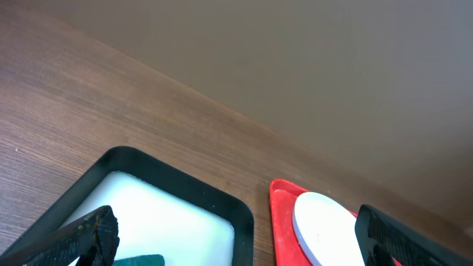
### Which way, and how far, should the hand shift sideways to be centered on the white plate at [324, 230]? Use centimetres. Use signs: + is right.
15

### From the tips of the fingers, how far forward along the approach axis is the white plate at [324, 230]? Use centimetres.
22

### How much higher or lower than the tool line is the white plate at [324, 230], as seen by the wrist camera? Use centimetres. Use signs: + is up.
-26

